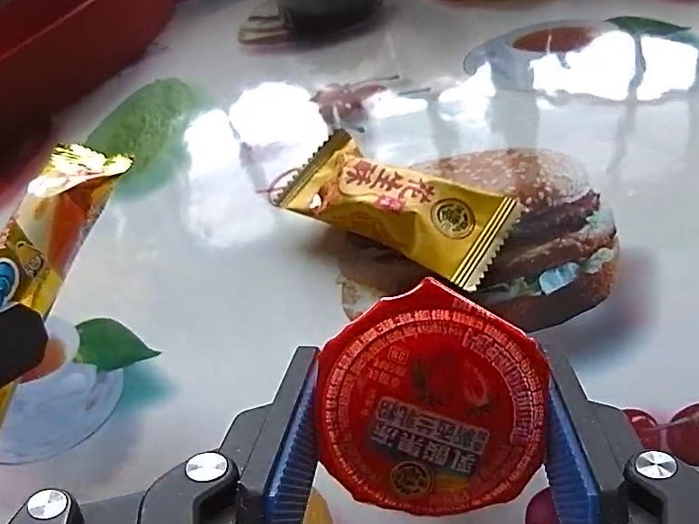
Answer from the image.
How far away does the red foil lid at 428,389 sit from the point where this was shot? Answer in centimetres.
10.0 cm

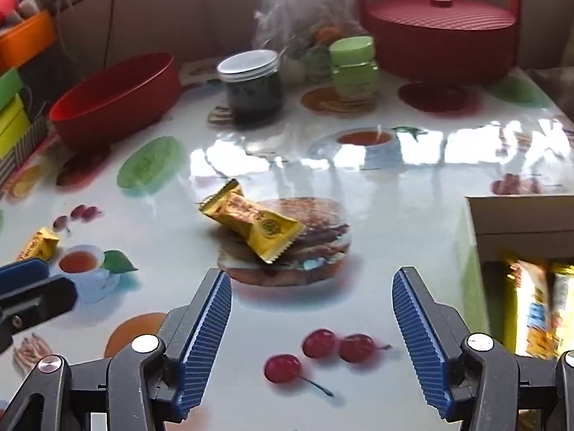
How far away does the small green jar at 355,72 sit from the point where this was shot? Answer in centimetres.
36.0 cm

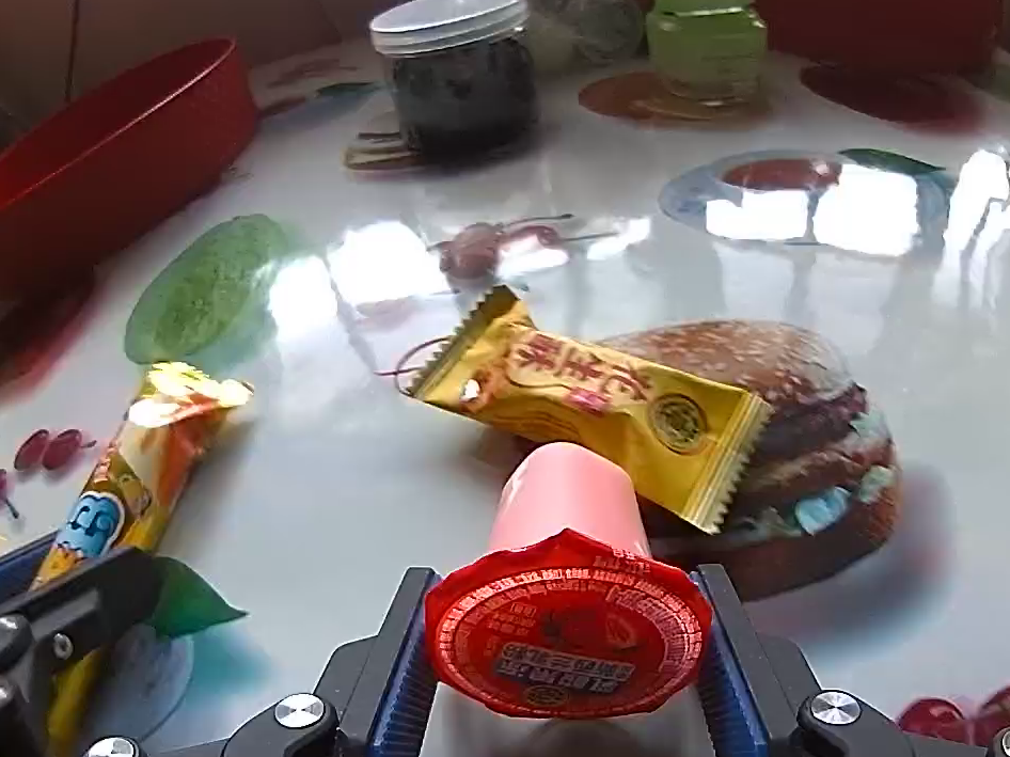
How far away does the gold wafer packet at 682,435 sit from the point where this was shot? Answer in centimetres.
14.0 cm

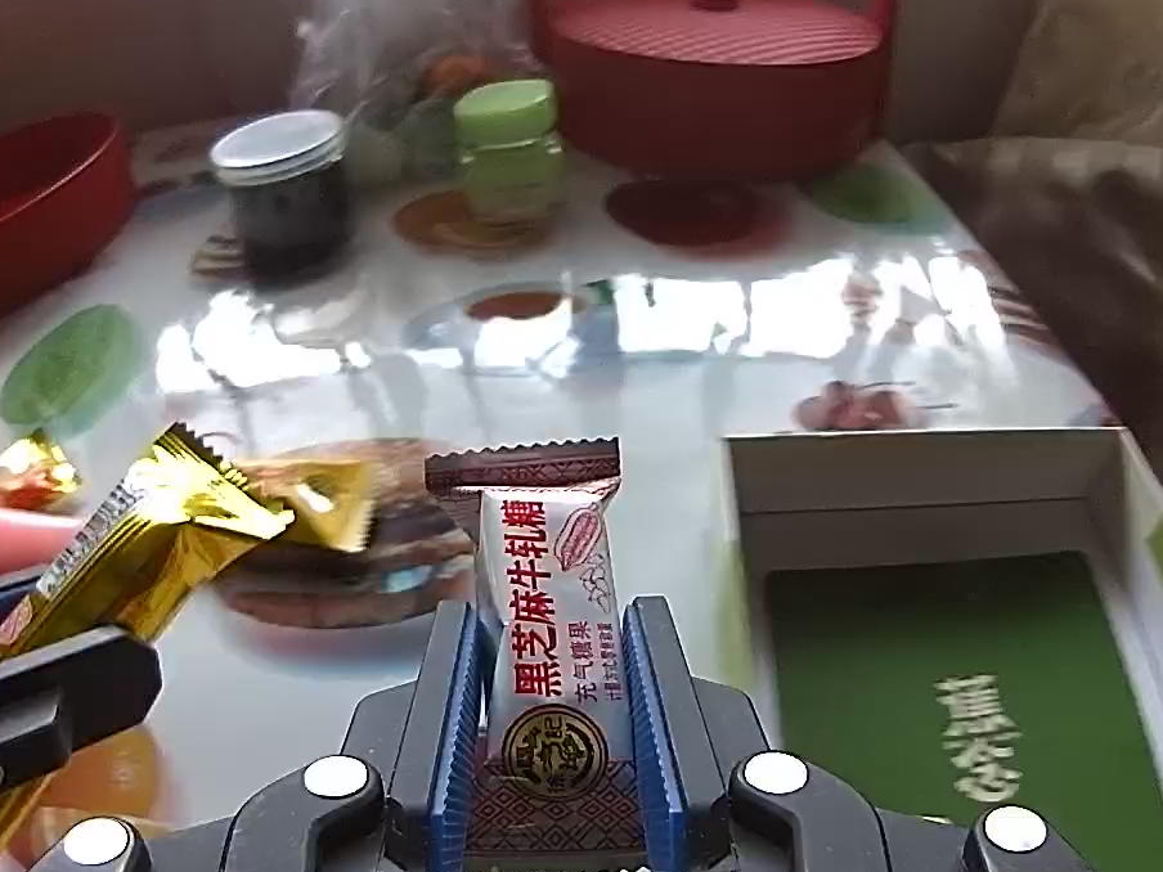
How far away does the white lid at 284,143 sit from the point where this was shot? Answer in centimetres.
36.6 cm

